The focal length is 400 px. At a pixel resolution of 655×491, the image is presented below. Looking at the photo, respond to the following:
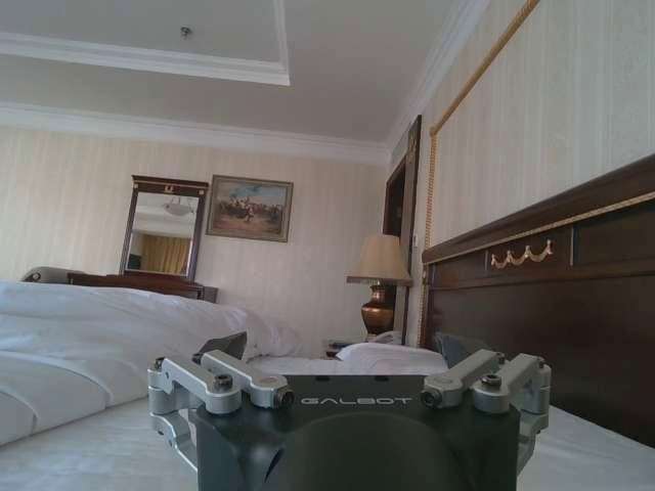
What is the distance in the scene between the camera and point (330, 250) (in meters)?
3.931

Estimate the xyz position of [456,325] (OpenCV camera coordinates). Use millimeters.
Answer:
(566, 329, 1687)

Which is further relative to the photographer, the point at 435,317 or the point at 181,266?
the point at 181,266

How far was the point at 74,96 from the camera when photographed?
3640mm

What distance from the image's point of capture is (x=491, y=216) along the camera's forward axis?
5.051 ft

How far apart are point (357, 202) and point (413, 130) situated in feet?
3.839

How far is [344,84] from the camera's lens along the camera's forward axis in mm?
3044

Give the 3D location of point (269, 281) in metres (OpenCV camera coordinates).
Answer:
(-0.512, 0.327, 3.872)

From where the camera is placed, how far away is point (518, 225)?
121.2 cm

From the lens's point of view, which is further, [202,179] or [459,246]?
[202,179]

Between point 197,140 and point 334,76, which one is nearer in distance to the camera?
point 334,76

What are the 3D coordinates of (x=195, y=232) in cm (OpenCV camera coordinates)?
(-122.5, -14.7, 387.3)

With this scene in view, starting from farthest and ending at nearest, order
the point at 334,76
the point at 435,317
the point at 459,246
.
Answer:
1. the point at 334,76
2. the point at 435,317
3. the point at 459,246

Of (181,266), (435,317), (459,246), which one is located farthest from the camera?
(181,266)

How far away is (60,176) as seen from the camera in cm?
392.5

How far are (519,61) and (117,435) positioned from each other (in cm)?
166.3

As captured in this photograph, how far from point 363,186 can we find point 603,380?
3306 mm

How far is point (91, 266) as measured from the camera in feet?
12.557

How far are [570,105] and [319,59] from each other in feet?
6.599

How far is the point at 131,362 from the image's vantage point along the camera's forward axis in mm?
902

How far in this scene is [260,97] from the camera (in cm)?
336.4

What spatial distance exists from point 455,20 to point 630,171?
1781 millimetres

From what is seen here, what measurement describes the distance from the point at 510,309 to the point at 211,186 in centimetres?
328.7
